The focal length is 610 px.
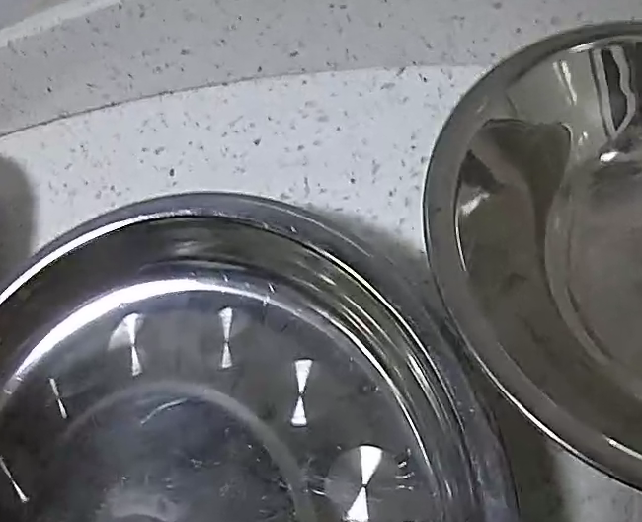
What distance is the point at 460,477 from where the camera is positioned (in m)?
0.117

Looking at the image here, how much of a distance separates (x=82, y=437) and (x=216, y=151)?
0.325 feet

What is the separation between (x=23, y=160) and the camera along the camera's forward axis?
0.238 m

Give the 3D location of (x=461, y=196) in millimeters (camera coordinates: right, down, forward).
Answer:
(30, -15, 129)

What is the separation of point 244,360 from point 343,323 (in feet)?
0.090

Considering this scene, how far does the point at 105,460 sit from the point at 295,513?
0.058 m

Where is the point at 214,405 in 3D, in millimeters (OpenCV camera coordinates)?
(-28, 36, 150)

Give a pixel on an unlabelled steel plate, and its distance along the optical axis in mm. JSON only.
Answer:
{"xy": [159, 501], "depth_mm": 142}

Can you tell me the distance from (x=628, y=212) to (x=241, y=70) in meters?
0.138

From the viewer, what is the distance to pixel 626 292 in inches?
5.30

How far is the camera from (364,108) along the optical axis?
19.1cm

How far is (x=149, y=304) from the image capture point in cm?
16.7

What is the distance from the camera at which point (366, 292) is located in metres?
0.142

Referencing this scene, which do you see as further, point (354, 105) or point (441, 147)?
point (354, 105)

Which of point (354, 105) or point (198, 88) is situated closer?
point (354, 105)

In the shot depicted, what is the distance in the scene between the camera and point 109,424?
15.8cm

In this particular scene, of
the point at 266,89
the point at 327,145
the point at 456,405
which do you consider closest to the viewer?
the point at 456,405

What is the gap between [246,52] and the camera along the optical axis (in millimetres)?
203
